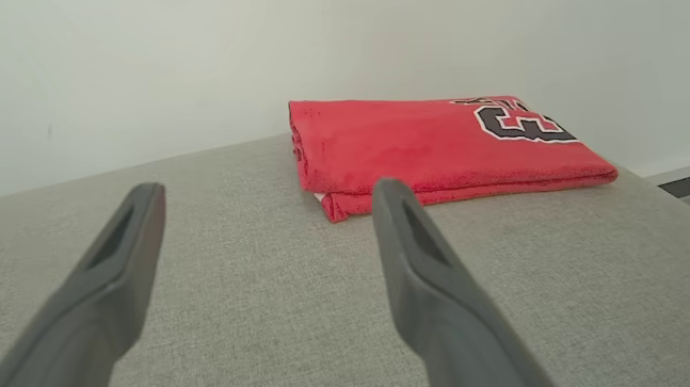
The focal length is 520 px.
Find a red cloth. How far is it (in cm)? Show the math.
Position in the image: (469, 149)
Endpoints: (298, 162), (594, 153)
Span in pixels = √((594 - 298)² + (162 - 153)²) = 296 px
Real span ≈ 21.3 cm
Distance from the camera = focal length × real span / span in pixels = 520 × 21.3 / 296 = 37.4 cm
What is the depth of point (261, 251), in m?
0.328
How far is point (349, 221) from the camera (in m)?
0.347
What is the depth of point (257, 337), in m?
0.269
